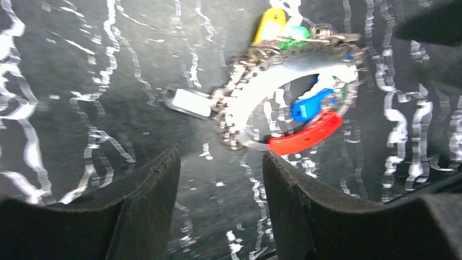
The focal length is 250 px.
The lateral shift required before the jaws line up with the blue key at (305, 109) is 7.9 cm right.
Depth-wise, along the approach, the blue key at (305, 109) lies in front of the fingers by 7.9 cm.
